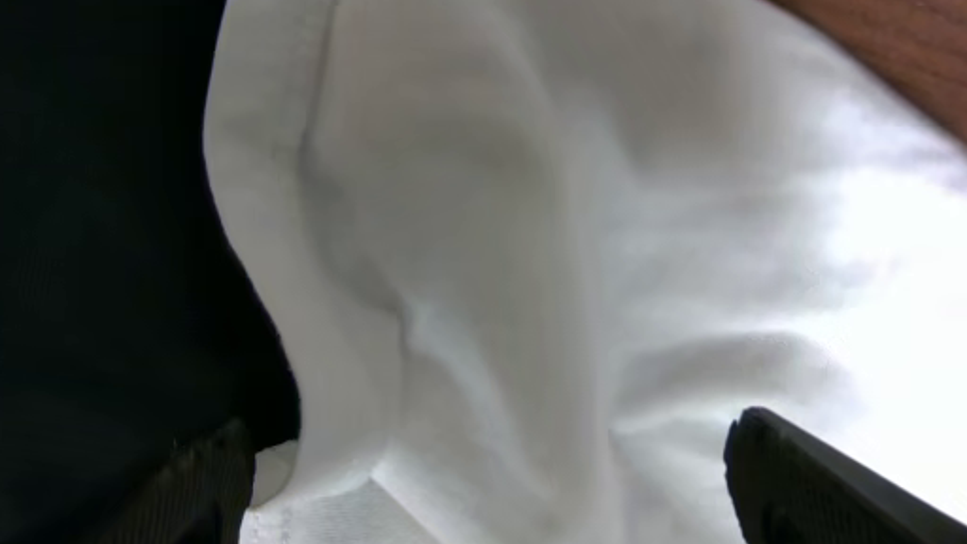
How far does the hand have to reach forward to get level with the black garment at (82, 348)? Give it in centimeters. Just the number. 3.8
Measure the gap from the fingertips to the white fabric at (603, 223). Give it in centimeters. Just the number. 6.7
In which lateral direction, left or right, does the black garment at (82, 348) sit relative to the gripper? left
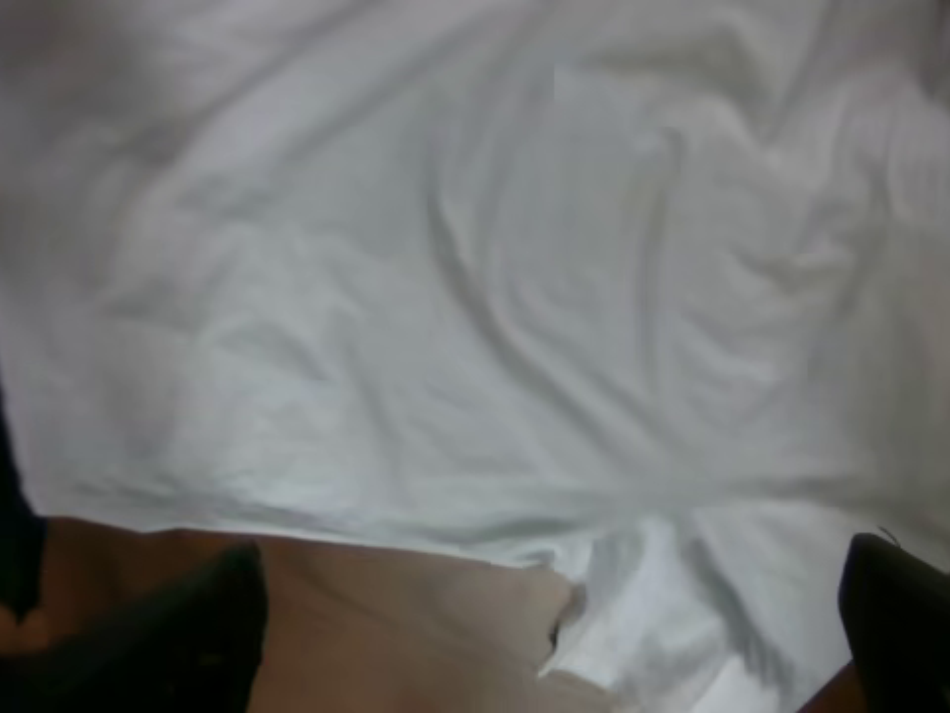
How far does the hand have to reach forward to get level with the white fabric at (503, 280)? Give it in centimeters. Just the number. 28.7
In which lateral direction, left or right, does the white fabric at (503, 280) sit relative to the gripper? left
